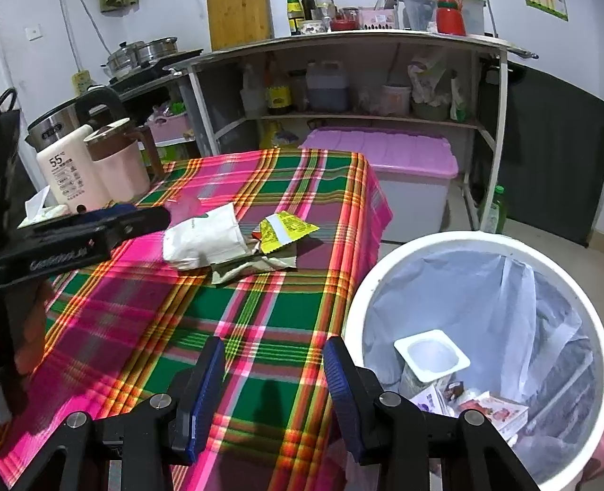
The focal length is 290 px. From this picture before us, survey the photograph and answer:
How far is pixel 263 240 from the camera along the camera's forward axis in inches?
9.95

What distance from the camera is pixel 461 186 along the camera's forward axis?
1218mm

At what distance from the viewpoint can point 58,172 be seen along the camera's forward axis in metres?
0.36

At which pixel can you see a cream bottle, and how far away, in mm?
(66, 172), 371 mm

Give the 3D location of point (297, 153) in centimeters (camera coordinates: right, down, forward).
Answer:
(-0.5, -14.2, 43.7)

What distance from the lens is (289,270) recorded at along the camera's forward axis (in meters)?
0.25

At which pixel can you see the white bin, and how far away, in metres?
(481, 346), 0.268 metres

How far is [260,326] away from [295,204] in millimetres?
167

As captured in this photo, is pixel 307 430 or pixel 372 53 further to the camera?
pixel 372 53

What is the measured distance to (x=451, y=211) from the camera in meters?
1.14

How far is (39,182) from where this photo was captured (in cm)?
95.1

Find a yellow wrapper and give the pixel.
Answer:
(286, 232)

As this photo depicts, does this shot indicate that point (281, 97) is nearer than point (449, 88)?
No

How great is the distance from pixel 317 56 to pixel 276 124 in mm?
377

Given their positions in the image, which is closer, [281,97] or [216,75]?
[216,75]

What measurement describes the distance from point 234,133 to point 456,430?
1279 millimetres

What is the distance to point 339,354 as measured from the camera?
103 mm

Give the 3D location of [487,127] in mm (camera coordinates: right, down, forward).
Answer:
(697, -452, 859)

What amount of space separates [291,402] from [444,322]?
0.20m

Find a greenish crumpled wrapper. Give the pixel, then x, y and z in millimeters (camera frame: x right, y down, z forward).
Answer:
(255, 264), at (-40, 16, 247)

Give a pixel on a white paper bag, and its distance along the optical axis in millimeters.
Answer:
[206,238], 239 millimeters

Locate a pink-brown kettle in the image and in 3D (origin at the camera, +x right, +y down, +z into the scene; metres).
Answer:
(118, 163), at (-0.283, -0.137, 0.381)

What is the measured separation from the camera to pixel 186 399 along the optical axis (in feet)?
0.24
